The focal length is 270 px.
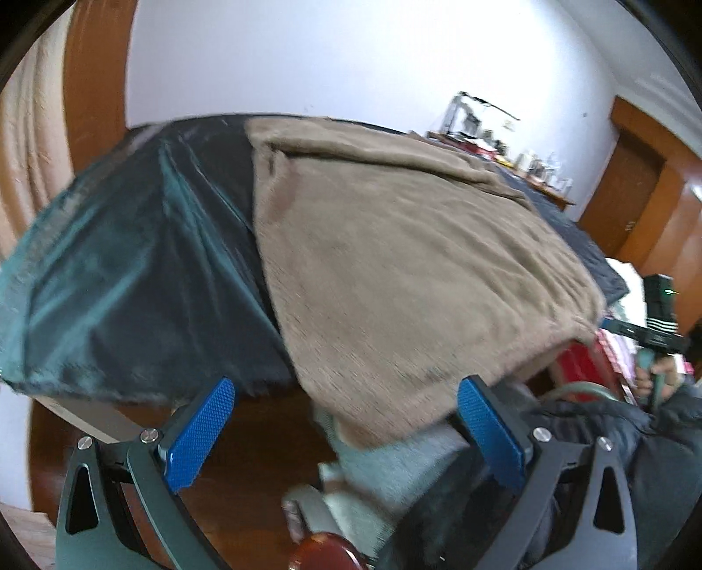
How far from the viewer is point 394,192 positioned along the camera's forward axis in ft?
0.945

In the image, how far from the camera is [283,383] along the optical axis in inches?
4.93

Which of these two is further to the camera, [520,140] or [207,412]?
[520,140]

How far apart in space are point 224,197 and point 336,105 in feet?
5.705

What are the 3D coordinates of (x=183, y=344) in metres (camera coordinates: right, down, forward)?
(-0.087, 0.026, 0.123)

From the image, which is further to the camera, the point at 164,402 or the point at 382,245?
the point at 382,245

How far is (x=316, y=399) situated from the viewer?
4.68 inches

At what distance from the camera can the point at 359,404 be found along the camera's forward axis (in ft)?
0.395

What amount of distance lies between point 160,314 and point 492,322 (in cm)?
21.5

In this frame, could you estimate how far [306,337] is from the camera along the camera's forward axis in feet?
0.455

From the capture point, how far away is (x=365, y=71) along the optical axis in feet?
4.373

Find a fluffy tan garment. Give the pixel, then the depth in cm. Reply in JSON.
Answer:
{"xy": [395, 246], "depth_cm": 20.8}

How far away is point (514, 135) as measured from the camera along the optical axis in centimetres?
183.5

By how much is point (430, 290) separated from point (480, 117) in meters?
2.374

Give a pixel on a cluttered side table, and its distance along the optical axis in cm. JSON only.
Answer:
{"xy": [518, 158], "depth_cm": 198.0}

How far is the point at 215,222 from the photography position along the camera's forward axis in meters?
0.200

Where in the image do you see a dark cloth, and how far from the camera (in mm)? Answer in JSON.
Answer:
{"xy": [132, 281], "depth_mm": 140}

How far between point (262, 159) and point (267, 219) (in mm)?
123

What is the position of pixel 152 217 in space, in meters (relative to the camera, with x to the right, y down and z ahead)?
(-0.175, -0.071, 0.189)

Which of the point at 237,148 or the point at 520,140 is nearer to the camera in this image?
the point at 237,148
